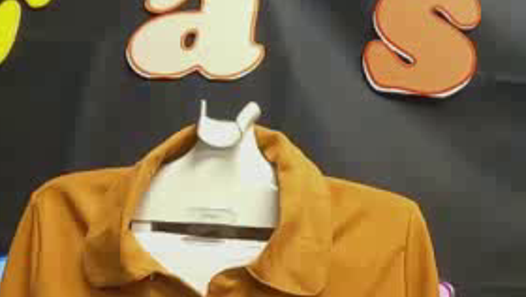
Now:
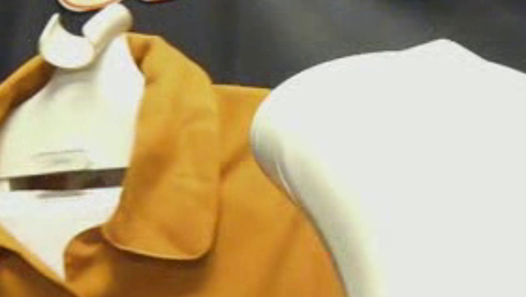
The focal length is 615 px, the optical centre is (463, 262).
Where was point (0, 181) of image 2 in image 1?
[145, 222]
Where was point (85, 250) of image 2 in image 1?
[227, 282]
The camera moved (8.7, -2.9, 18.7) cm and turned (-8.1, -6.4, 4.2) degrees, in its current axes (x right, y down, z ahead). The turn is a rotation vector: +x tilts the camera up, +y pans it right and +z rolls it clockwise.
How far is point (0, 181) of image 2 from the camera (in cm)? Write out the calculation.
Same point in image 1: (145, 222)
Lens distortion: too large to triangulate
Depth by eye ≈ 33.2 cm
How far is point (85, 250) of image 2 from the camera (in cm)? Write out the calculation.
Same point in image 1: (227, 282)
Lens distortion: too large to triangulate
Depth by eye ≈ 32.9 cm
